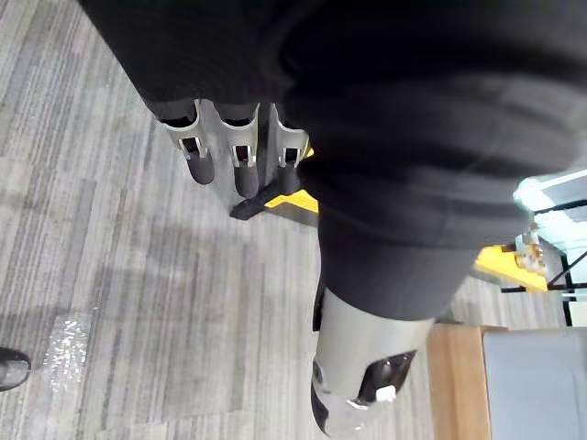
**What's the distance to the point at (170,393) from the camera position? Roughly is fine.**
55 cm

**how far away is the point at (183,269) from the point at (144,359)
Roughly is fine.**
19 cm

**Let me check the distance from the point at (196,189) to the point at (10,126). Roughly is fine.**
34 cm

**Checking: how far is the point at (93,379) from my camera right now? Roughly is fine.**
49 cm

**Of the two, the point at (466,379) and the point at (183,269), which is closest to the camera?**
the point at (183,269)

